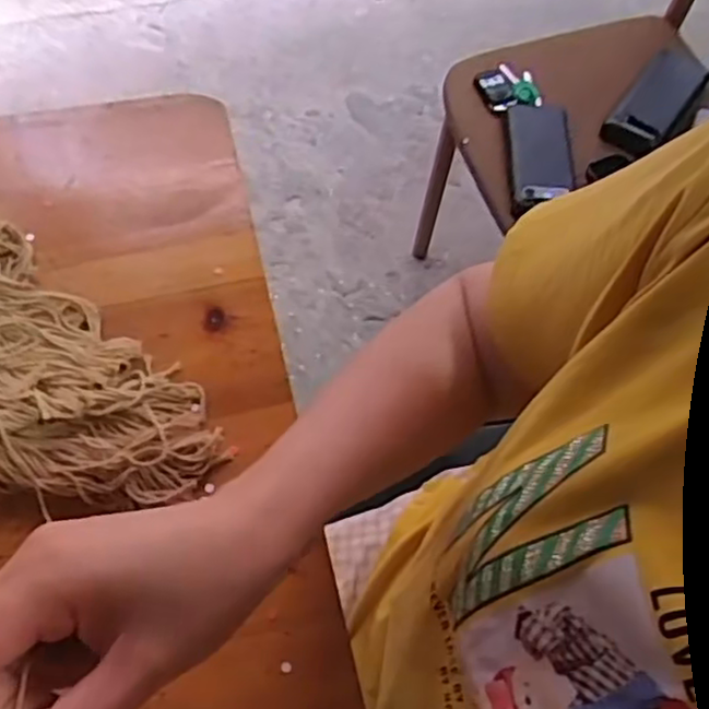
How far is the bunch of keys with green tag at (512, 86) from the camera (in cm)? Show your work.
Endpoints: (481, 99), (532, 75)
Real size ≈ 7.0 cm
Apparent size = √((532 - 481)² + (99 - 75)²) = 56 px
Focal length ≈ 760 px
Distance = focal length × real size / apparent size = 760 × 7.0 / 56 = 95.0 cm
